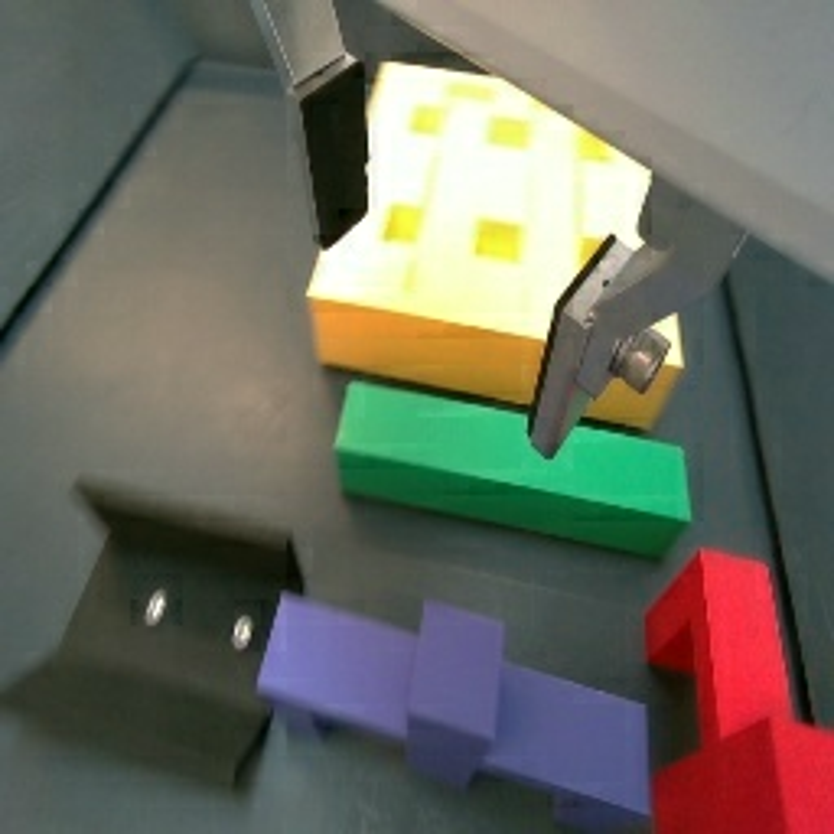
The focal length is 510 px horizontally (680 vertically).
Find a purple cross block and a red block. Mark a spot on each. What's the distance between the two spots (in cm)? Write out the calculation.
Purple cross block: pixel (457, 659), depth ≈ 17.8 cm
Red block: pixel (757, 770), depth ≈ 17.4 cm
Difference in the image plane ≈ 10.7 cm
Depth difference = 17.8 − 17.4 = 0.4 cm
Straight-line distance = √(difference in the image plane² + depth difference²) = √(10.7² + 0.4²) = 10.7 cm
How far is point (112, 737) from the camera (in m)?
0.223
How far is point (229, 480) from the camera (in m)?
0.322
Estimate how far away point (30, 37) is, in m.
0.432
